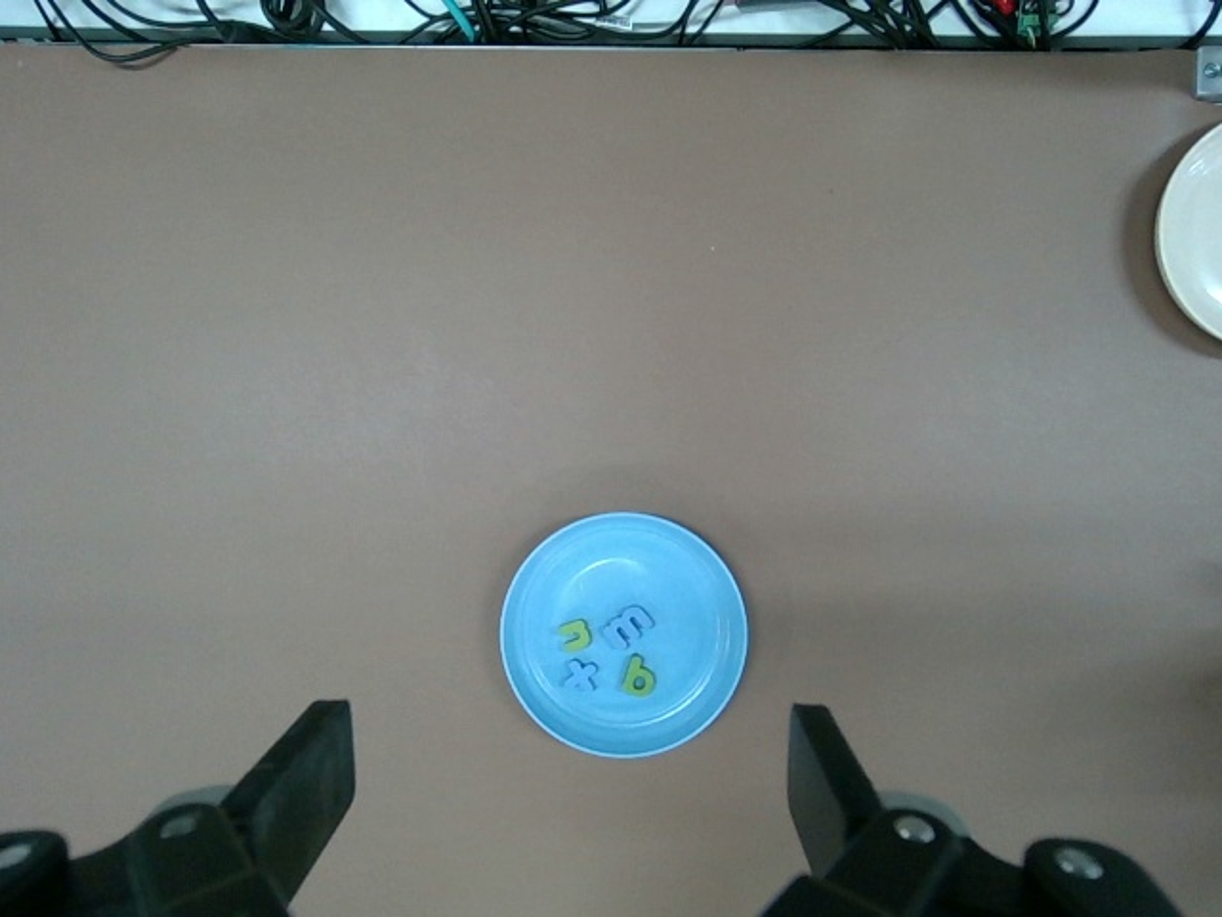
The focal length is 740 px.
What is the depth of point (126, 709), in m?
0.625
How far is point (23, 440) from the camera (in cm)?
62.4
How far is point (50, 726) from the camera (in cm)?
62.5
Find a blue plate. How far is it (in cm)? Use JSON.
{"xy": [692, 574], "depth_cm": 61.5}
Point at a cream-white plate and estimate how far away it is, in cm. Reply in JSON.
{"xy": [1194, 230], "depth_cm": 60.9}
